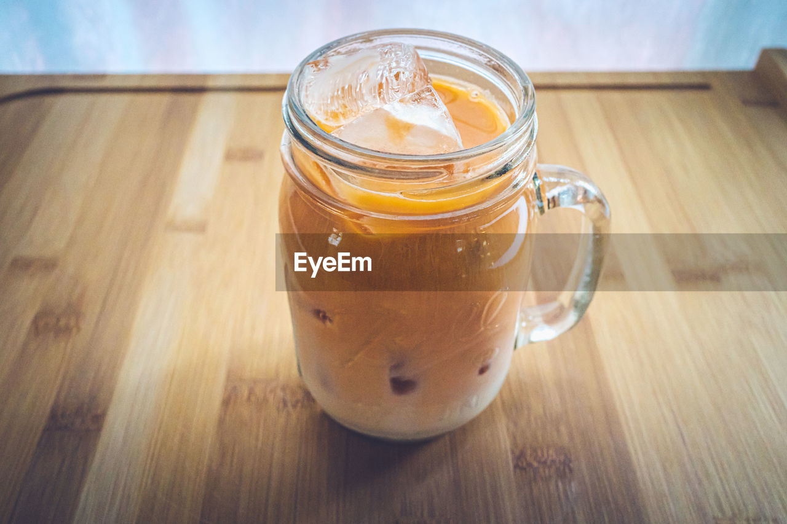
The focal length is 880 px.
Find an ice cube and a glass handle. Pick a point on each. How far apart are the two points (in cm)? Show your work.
Ice cube: at (360, 82), depth: about 26.1 cm
Glass handle: at (587, 254), depth: about 30.7 cm
Difference across the image: about 9.2 cm
Depth difference = 30.7 - 26.1 = 4.6 cm
Straight-line distance = sqrt(difference across the image^2 + depth difference^2) = sqrt(9.2^2 + 4.6^2) = 10.3 cm
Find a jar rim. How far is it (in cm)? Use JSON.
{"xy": [393, 160], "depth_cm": 23.2}
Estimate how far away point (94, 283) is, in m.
0.353
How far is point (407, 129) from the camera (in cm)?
24.6
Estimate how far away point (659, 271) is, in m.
0.366
